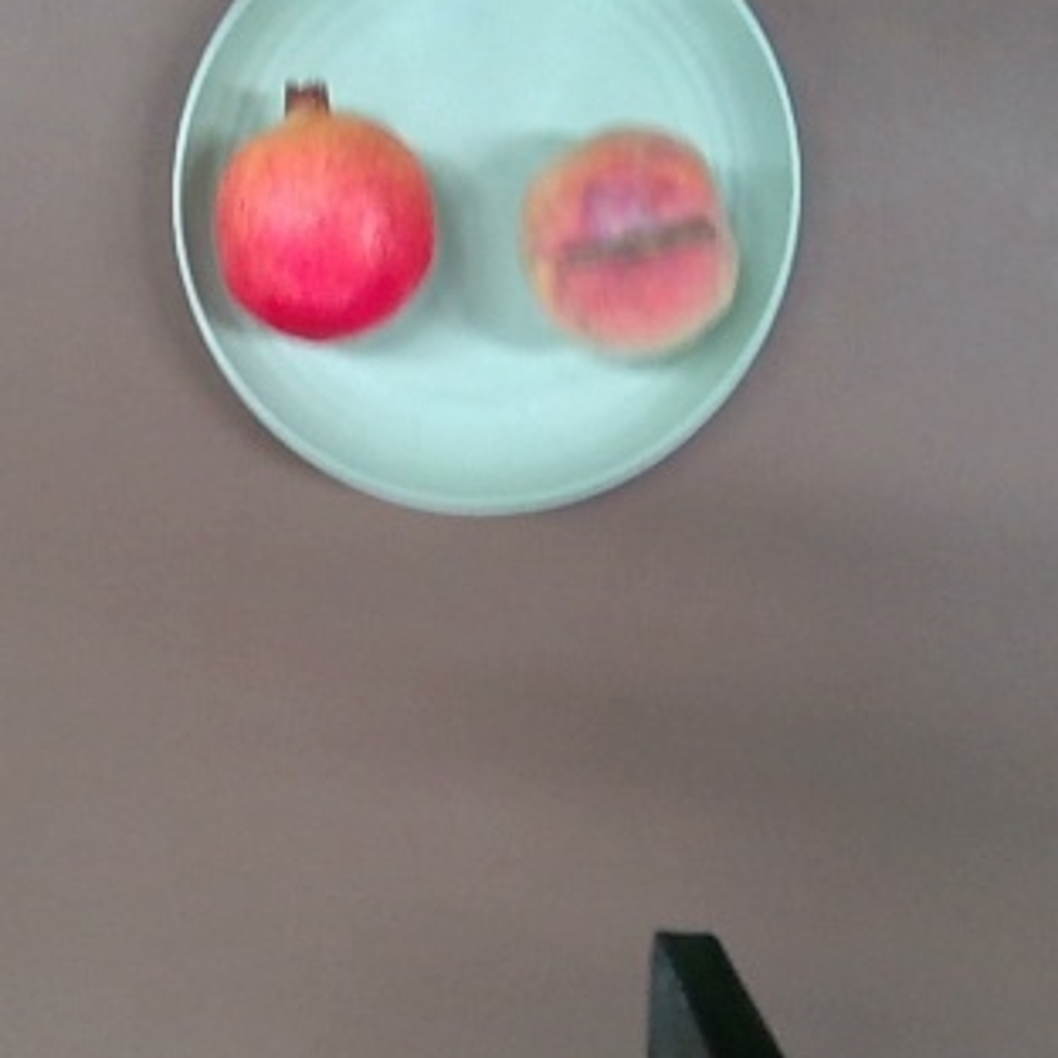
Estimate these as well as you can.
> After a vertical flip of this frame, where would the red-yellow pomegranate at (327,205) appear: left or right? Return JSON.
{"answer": "left"}
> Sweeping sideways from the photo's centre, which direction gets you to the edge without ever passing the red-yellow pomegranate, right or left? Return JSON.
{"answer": "right"}
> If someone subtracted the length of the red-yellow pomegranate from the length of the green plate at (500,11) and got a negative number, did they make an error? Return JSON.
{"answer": "yes"}
